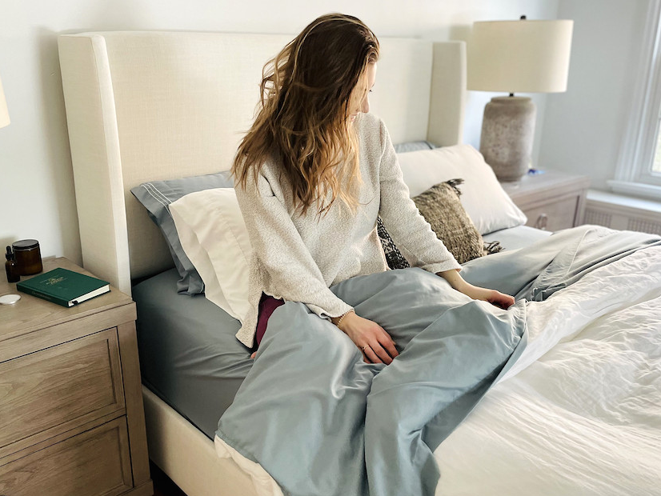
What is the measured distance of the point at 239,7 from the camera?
6.67 feet

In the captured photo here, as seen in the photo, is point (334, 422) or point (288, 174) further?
point (288, 174)

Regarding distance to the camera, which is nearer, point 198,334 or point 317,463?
point 317,463

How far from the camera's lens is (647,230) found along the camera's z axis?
3.20 meters

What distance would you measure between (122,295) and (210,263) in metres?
0.27

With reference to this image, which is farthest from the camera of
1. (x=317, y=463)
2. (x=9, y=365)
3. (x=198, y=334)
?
(x=198, y=334)

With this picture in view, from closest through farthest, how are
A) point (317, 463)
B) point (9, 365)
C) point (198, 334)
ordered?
point (317, 463) → point (9, 365) → point (198, 334)

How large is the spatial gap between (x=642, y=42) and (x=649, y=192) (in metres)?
0.76

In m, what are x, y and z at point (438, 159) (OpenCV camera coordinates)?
(0.40, -0.32, 2.36)

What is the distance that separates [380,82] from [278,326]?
1409 mm

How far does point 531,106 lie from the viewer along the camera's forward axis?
115 inches

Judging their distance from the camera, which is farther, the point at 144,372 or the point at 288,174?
the point at 144,372

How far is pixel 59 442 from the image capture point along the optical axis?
141cm

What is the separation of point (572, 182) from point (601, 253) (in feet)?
4.83

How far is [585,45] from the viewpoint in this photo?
3.46 meters

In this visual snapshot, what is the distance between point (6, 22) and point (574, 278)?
1548 millimetres

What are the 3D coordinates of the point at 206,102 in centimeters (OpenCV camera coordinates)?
(-37, -44, 190)

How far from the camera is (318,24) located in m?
1.38

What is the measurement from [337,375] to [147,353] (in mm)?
701

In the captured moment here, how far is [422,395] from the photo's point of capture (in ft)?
3.56

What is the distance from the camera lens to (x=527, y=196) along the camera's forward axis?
2.88 metres

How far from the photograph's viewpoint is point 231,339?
148cm

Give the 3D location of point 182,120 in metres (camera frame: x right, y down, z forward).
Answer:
(-0.43, -0.37, 1.85)
